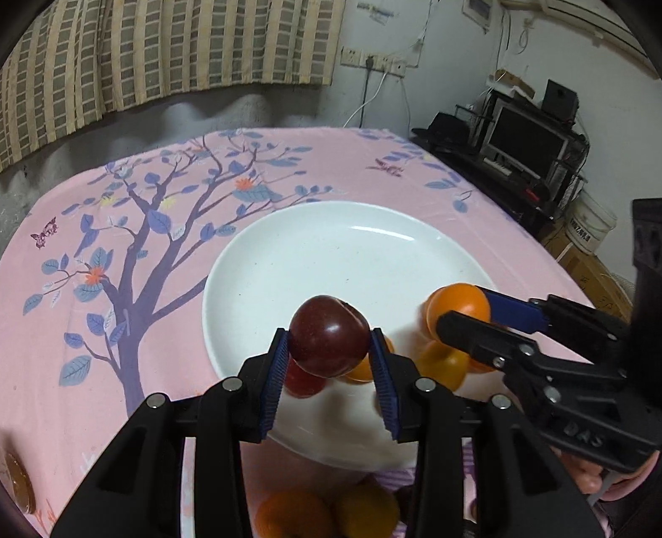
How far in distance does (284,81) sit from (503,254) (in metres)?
0.773

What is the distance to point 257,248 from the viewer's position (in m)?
0.227

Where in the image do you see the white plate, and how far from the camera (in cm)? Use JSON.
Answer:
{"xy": [332, 248], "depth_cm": 26.1}

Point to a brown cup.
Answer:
(16, 488)

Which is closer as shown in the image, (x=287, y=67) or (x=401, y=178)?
(x=401, y=178)

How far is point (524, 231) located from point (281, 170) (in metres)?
0.427

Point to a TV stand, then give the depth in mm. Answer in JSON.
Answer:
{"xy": [512, 179], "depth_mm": 842}

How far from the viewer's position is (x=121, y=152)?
62.8cm

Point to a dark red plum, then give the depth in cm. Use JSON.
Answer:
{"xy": [329, 340], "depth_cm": 10.4}

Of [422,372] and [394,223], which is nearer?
[422,372]

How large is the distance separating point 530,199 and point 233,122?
1158 millimetres

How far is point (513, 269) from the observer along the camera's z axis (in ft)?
0.934

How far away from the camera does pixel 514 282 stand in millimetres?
269

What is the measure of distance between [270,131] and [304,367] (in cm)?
52.6

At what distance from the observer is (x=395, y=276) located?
24.9 centimetres

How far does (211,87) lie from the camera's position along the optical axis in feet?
1.999

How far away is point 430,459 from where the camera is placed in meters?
0.047

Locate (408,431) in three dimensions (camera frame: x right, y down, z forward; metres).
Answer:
(0.023, 0.048, 0.063)

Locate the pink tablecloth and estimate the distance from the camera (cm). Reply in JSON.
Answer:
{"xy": [121, 248], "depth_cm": 22.1}

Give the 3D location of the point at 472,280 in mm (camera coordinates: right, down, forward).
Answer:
(145, 12, 237)

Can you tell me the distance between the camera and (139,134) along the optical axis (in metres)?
0.631

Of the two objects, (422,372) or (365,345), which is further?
(422,372)
